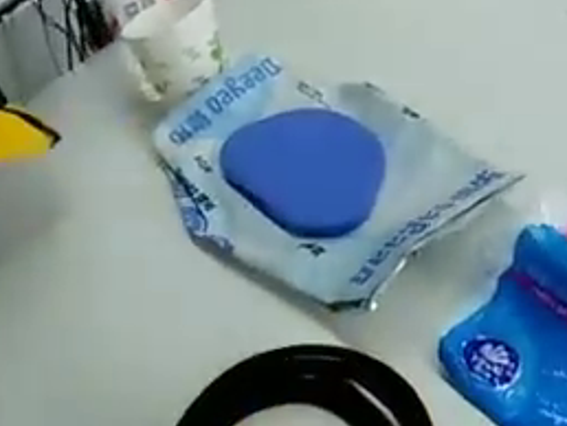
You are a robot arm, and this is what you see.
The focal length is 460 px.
Relative to the camera, the blue-pad packet @ (306, 181) sits at a depth of 24 centimeters.
Point (363, 194) sits 22 centimeters from the camera.
The z-distance from the camera to point (53, 293) is 26 centimeters.
